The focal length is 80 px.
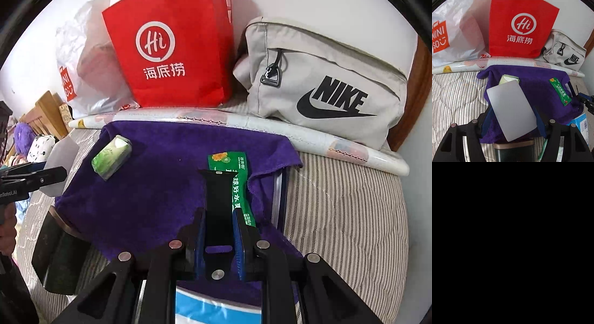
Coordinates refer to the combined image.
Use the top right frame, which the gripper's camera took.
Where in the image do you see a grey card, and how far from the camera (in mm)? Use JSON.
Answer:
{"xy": [510, 109], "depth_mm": 98}

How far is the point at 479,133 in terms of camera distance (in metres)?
0.057

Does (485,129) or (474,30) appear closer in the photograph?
(485,129)

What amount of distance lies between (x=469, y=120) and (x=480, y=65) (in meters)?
0.167

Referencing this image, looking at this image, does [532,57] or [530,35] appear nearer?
[530,35]

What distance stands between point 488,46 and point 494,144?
32.3 centimetres

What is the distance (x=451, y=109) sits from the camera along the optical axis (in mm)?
160

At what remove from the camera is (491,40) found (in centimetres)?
24.6

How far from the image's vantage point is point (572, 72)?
0.335m

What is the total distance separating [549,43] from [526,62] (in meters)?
0.170

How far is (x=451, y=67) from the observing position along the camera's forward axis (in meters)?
0.201

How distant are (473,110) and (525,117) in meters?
0.152

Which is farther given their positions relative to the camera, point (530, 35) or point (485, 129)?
point (530, 35)

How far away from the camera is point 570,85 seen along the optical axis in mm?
271

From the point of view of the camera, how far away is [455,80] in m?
0.213

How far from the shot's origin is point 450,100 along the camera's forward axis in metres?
0.172

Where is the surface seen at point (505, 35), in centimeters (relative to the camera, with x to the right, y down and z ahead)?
(-2.5, -16.1, 23.5)

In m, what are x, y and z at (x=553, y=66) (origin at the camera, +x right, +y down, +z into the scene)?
(0.176, -0.066, 0.297)
